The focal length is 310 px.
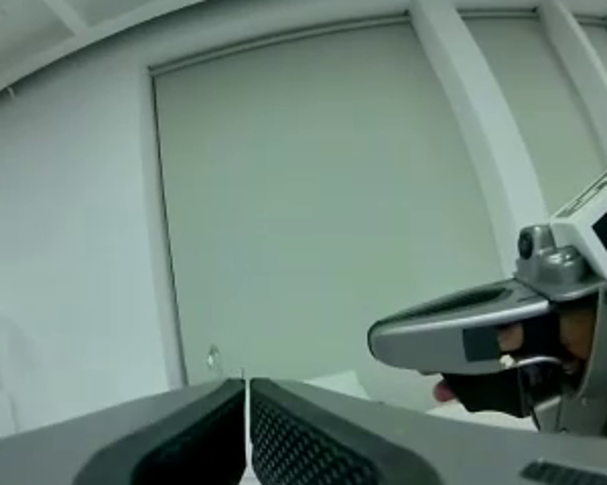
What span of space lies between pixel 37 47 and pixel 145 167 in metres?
1.116

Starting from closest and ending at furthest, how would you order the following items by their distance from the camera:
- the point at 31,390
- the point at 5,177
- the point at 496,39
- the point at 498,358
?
the point at 498,358, the point at 31,390, the point at 5,177, the point at 496,39

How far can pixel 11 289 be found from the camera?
120.0 cm

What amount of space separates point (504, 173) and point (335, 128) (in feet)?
2.750

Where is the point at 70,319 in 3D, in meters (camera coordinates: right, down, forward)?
(-1.102, 0.384, 1.186)

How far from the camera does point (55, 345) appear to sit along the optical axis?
116.5 cm

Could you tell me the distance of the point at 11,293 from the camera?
1.197 meters

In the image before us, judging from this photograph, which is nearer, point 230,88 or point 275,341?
point 275,341

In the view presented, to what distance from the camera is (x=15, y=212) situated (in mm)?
1262

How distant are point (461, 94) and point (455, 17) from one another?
520 millimetres

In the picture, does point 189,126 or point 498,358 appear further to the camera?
point 189,126

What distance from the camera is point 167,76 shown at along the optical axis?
1.563m

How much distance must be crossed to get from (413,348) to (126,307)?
1353 millimetres

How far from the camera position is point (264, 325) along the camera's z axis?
53.60 inches

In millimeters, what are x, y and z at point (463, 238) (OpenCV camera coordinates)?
(776, -17, 1442)

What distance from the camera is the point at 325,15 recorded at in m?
1.526

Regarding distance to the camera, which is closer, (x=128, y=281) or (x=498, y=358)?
(x=498, y=358)

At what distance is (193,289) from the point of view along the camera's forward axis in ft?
4.528

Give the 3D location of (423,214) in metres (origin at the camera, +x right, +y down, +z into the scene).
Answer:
(0.575, -0.133, 1.455)

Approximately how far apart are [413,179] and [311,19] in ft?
3.497

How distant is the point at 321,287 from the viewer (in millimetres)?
1394

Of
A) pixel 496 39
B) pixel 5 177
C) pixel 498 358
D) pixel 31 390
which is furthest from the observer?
pixel 496 39

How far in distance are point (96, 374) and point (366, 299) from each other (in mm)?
1298
